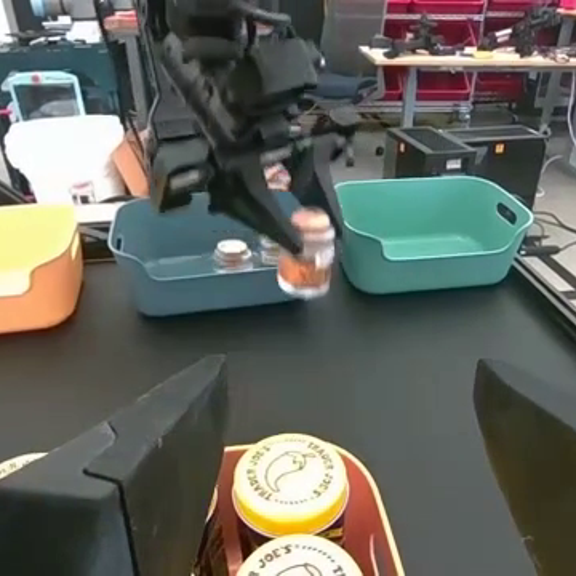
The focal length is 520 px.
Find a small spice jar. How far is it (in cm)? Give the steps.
Location: (292, 487)
Opposite edges: (232, 497), (348, 483)
Size in pixels = sqrt((348 - 232)^2 + (497 - 483)^2) = 117 px
Real size ≈ 4.9 cm
Distance = focal length * real size / size in pixels = 520 * 4.9 / 117 = 21.8 cm
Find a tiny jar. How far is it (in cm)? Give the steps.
Location: (306, 269)
Opposite edges: (299, 296), (317, 210)
Size in pixels = sqrt((317 - 299)^2 + (296 - 210)^2) = 88 px
Real size ≈ 7.1 cm
Distance = focal length * real size / size in pixels = 520 * 7.1 / 88 = 42.0 cm
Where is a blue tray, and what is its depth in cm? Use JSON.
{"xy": [156, 242], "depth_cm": 59.1}
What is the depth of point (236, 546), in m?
0.247
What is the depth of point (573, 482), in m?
0.073
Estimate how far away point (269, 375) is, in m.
0.445
